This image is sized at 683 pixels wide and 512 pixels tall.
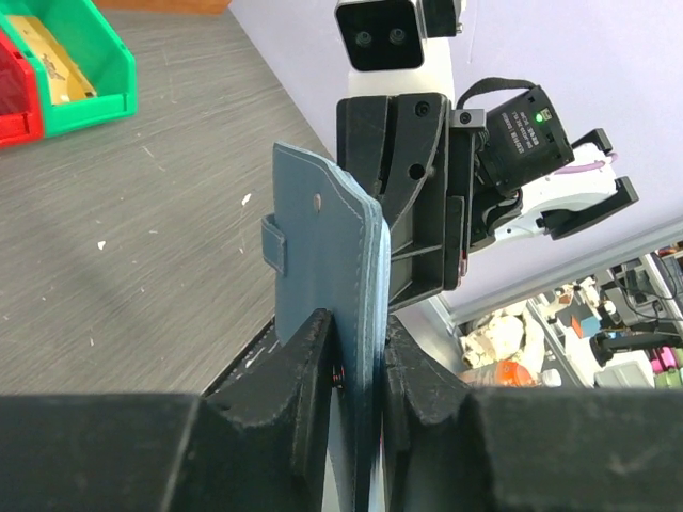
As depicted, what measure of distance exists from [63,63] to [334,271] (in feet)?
1.86

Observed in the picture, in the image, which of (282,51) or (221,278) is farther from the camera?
(282,51)

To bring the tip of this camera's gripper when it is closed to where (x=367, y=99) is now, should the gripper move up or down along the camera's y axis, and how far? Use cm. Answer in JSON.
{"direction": "up", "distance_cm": 9.6}

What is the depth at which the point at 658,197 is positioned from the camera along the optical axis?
2.441 ft

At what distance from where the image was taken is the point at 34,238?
450 mm

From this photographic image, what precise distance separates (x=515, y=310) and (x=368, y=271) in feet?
3.24

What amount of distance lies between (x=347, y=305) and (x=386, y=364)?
0.088 feet

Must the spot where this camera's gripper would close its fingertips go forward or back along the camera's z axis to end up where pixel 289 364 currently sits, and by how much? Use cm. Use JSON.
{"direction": "back", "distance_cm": 5.5}

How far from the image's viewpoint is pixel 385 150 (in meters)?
0.23

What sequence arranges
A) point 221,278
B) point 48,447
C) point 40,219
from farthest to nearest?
point 221,278
point 40,219
point 48,447

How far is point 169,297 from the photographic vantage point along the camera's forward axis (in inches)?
20.85

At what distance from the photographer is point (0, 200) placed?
44.2 centimetres

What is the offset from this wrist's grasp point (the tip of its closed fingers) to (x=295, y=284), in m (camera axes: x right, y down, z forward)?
(-0.021, -0.008, 0.023)

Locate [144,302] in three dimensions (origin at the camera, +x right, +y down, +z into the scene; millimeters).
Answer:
(-212, 50, 506)

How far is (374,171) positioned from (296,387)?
15.6 cm

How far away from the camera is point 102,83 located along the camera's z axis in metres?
0.55

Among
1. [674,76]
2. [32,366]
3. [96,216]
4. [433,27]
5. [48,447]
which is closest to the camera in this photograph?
[48,447]

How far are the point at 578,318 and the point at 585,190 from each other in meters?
1.23

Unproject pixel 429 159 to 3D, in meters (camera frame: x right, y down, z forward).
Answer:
(0.042, -0.045, 0.216)

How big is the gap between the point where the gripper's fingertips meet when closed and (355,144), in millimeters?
108

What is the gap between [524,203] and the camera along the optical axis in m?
0.40

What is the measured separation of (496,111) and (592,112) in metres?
0.55

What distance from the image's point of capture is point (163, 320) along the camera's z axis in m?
0.51

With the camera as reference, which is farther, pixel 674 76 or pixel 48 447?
pixel 674 76

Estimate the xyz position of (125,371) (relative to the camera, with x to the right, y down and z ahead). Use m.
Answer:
(-0.213, 0.114, 0.461)

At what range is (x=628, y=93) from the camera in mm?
696

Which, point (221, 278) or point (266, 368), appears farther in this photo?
point (221, 278)
